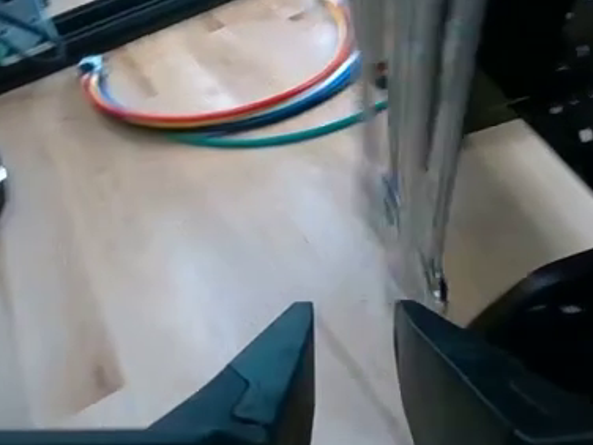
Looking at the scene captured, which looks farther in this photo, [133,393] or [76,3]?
[76,3]

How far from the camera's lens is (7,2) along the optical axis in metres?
0.467

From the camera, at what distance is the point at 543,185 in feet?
0.880

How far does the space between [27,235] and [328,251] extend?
0.190 meters

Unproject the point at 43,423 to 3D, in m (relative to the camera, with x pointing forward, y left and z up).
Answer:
(0.227, 0.113, -0.090)

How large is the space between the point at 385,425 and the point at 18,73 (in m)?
0.431

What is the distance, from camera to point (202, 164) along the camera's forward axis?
332 millimetres

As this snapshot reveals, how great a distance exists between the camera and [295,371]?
73 mm

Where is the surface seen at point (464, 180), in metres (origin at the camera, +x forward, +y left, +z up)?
(0.282, -0.093, 0.023)

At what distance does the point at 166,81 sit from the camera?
41.5 cm

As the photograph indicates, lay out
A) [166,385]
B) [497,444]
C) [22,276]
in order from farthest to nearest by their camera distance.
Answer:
[22,276]
[166,385]
[497,444]

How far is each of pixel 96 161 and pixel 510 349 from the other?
0.314 m

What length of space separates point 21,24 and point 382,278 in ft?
1.328

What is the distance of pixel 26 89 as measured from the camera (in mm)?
450

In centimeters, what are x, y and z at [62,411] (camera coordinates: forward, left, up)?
(22.9, 10.5, -8.5)

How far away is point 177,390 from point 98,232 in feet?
0.408

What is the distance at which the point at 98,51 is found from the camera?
1.539 feet

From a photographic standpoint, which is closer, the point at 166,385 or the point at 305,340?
the point at 305,340

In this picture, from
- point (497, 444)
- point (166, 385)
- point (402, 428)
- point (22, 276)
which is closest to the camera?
point (497, 444)

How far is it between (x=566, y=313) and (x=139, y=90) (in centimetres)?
37.5

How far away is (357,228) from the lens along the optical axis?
10.67 inches

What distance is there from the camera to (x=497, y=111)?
298 millimetres

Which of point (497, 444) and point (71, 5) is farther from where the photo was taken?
point (71, 5)
